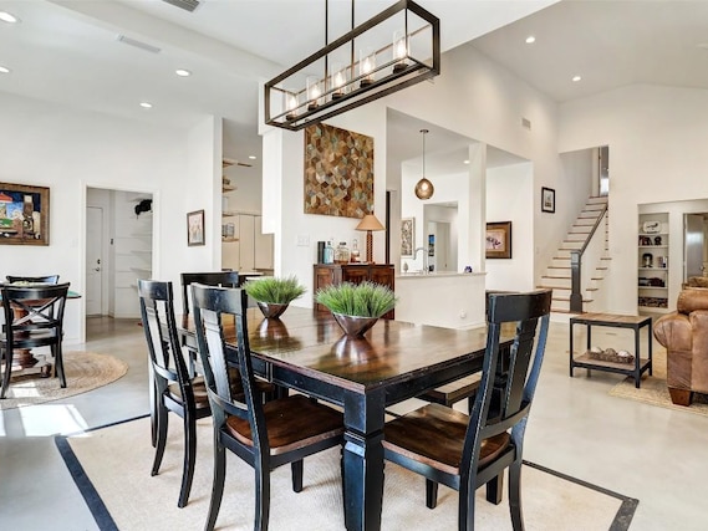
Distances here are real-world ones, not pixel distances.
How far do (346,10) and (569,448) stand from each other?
3.55 m

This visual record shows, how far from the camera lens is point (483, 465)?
145 centimetres

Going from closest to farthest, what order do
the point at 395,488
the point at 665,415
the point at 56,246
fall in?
the point at 395,488
the point at 665,415
the point at 56,246

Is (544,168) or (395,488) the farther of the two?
(544,168)

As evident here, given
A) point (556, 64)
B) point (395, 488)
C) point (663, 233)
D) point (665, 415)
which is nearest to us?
point (395, 488)

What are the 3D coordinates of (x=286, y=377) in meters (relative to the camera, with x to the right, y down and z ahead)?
(-0.25, 0.42, 1.60)

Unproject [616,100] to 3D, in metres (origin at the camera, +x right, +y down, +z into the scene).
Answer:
(5.14, -3.24, 8.15)

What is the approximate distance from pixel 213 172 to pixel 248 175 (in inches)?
104

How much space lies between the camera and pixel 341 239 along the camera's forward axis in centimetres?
499

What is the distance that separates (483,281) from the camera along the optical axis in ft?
23.0

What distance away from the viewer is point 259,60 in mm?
4341

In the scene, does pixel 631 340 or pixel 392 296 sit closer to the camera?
pixel 392 296

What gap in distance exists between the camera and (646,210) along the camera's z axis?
859 centimetres

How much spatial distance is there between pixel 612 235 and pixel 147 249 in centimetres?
923

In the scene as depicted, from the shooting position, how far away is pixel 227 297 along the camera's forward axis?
1524 millimetres

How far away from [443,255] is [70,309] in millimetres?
8633

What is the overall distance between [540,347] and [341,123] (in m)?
3.94

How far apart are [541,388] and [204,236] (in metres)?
4.52

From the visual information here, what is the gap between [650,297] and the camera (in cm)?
903

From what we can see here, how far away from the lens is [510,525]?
1.79 metres

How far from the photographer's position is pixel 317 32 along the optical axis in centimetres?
381

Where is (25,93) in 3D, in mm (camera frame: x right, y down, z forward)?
(-3849, -2015, 5108)
